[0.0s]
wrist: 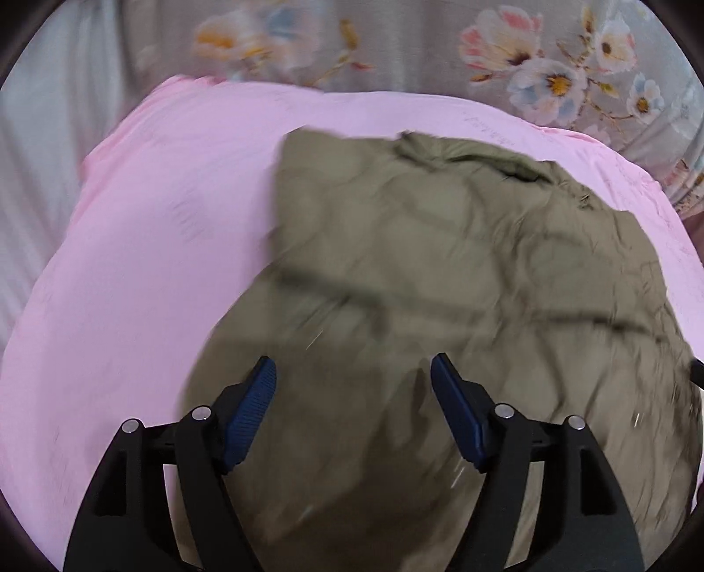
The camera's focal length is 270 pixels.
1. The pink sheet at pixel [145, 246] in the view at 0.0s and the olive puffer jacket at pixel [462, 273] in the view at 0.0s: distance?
0.272 meters
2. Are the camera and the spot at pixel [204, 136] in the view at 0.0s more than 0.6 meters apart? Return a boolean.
false
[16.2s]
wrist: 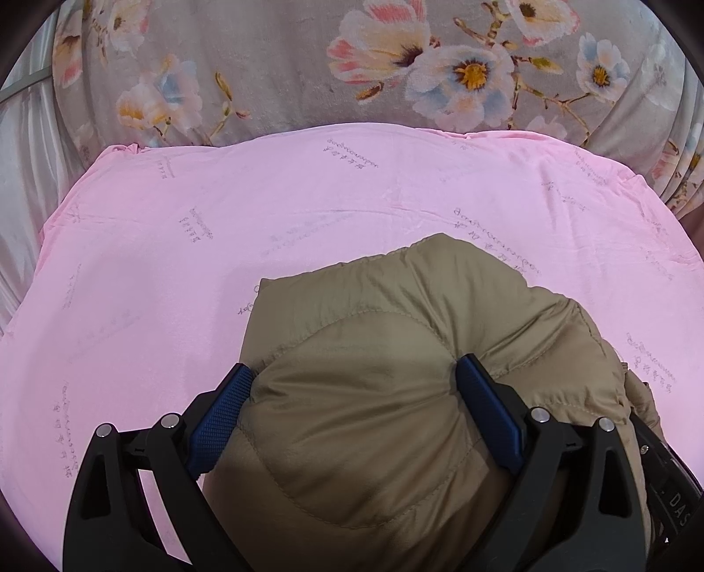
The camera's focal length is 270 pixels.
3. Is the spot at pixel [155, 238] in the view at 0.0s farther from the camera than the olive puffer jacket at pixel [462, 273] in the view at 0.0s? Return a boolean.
true
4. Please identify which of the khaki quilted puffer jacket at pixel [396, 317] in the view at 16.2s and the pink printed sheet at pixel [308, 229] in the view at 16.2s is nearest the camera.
the khaki quilted puffer jacket
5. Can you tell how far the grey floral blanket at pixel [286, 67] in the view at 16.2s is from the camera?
0.354 meters
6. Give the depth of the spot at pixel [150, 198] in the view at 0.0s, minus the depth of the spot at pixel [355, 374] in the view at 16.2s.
0.146 meters
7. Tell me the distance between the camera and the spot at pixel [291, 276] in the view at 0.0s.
0.149 meters
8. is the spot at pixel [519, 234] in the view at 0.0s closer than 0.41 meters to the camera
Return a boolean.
true
